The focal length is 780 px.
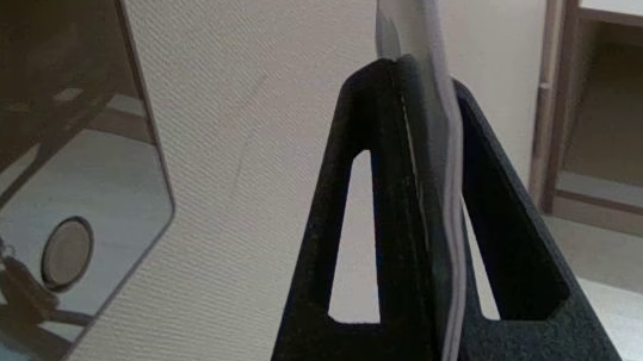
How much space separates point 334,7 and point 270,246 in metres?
0.115

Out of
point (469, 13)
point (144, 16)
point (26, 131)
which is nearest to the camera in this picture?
point (26, 131)

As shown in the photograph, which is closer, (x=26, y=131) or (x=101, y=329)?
(x=26, y=131)

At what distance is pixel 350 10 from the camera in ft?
1.255

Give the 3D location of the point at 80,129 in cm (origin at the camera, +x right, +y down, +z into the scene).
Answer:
(-5.1, -1.1, 16.8)

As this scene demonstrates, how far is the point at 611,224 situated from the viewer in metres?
1.329

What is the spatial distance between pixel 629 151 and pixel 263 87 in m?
1.244

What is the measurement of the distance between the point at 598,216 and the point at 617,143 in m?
0.168

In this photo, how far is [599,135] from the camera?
143.7 cm

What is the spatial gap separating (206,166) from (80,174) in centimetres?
10.1

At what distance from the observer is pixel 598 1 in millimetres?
1084

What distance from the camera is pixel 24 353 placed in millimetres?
165

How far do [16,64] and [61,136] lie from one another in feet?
0.072

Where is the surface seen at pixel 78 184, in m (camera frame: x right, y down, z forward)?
(-0.053, 0.001, 0.172)

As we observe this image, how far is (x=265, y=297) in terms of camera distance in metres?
0.341

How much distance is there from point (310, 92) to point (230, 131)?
7.1cm

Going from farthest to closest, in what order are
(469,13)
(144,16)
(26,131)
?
1. (469,13)
2. (144,16)
3. (26,131)

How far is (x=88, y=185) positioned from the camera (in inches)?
6.91

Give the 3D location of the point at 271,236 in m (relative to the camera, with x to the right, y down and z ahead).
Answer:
(-0.021, 0.023, 0.335)

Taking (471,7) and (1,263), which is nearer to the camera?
(1,263)

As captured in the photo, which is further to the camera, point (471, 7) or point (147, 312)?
point (471, 7)

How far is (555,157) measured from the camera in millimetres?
1226

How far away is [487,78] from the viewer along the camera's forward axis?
2.468ft
